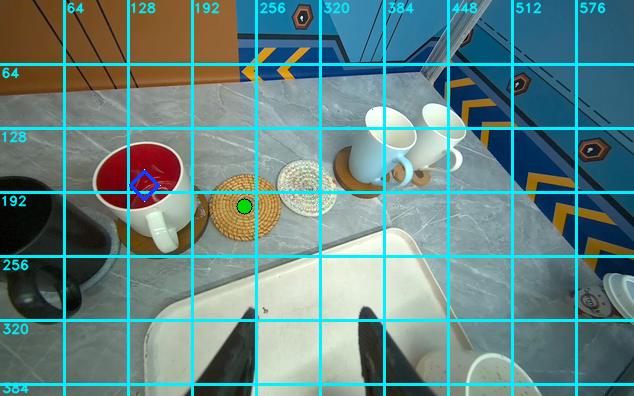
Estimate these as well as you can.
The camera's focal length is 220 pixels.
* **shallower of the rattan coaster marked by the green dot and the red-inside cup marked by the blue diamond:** red-inside cup
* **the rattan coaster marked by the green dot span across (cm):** 10.5
